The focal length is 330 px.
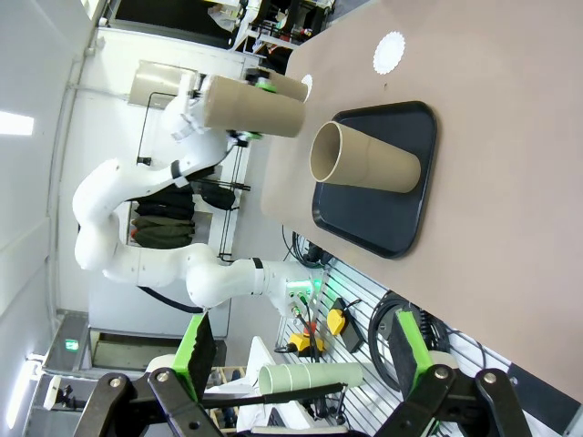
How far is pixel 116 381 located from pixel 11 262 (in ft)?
11.29

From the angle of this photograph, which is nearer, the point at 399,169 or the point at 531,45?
the point at 531,45

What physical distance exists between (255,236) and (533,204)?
11.291 ft

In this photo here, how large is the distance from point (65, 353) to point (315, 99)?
4.44 meters

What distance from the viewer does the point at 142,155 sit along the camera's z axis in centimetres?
385.4

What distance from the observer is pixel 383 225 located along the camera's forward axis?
1.834 feet

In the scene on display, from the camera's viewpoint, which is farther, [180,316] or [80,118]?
[180,316]

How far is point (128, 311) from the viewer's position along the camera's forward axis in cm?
414.1

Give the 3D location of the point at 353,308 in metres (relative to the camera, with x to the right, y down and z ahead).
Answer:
(0.162, 0.214, 0.840)

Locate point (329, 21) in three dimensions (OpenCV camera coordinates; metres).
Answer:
(0.345, -1.931, 2.660)

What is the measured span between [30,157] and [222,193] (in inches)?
93.67

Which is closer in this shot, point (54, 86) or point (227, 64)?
point (54, 86)

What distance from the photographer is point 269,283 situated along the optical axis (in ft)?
3.22

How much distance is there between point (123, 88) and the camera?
360.0 cm

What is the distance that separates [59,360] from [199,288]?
12.604 ft

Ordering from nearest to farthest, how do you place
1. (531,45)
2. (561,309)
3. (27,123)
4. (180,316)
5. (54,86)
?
(561,309) < (531,45) < (27,123) < (54,86) < (180,316)

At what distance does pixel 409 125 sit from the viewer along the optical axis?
51.6 cm

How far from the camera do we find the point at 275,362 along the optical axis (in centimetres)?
122.3

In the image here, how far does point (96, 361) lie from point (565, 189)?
5.66 metres

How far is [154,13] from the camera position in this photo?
356.1 cm

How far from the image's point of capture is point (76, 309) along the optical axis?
393.7cm

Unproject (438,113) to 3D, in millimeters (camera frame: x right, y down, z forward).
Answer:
(228, -178, 459)

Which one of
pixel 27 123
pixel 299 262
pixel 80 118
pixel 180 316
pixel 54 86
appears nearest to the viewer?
pixel 299 262
